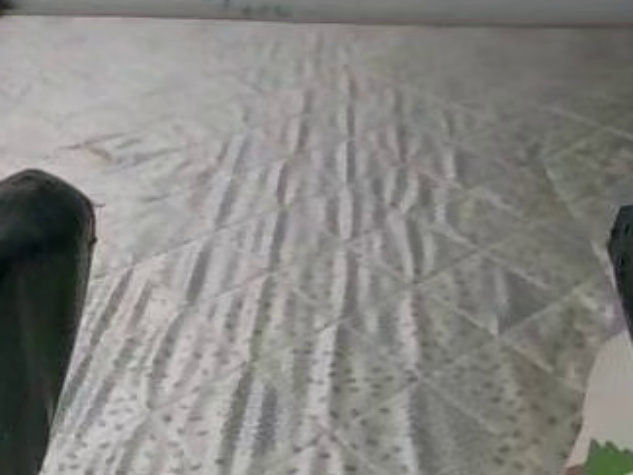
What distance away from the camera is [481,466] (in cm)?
58.4

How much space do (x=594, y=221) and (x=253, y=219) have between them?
0.36 meters

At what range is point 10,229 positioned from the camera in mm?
77

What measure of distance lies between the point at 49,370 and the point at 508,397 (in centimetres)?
59.5

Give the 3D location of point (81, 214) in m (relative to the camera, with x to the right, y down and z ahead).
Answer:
(-0.028, -0.003, 0.093)

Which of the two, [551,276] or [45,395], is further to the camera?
[551,276]

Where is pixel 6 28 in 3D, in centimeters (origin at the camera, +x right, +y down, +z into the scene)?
(-54.6, -36.8, 136.8)

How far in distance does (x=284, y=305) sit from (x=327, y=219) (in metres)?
0.15

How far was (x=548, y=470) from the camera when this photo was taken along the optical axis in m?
0.58

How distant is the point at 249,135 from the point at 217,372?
0.43m

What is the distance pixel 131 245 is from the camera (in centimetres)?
80.7

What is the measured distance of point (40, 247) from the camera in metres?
0.08

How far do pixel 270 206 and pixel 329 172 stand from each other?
0.331ft

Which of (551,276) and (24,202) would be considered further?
(551,276)

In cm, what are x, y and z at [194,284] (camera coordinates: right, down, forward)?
(-11.6, 4.4, 75.5)

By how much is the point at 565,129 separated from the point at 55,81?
733 millimetres

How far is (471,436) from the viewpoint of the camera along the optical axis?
607 millimetres

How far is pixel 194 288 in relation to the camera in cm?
74.9

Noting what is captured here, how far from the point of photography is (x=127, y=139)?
1.01 meters

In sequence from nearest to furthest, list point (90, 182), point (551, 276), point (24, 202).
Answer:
1. point (24, 202)
2. point (551, 276)
3. point (90, 182)

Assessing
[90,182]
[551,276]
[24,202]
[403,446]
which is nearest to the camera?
[24,202]

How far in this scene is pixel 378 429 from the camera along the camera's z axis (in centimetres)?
61.1

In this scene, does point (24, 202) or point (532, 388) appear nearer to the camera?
point (24, 202)
